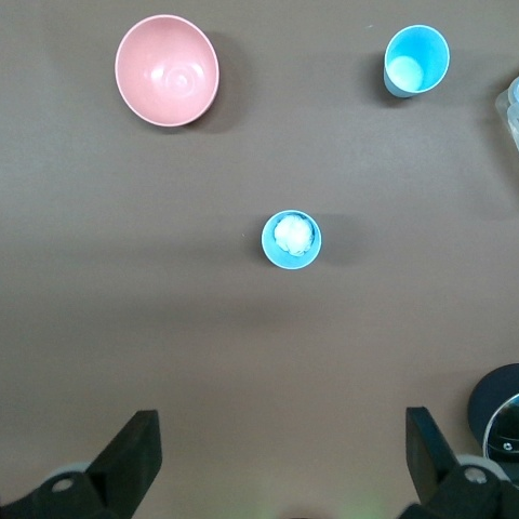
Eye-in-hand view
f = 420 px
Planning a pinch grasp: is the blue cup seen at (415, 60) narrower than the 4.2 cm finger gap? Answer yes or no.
no
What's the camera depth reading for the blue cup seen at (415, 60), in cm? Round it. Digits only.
56
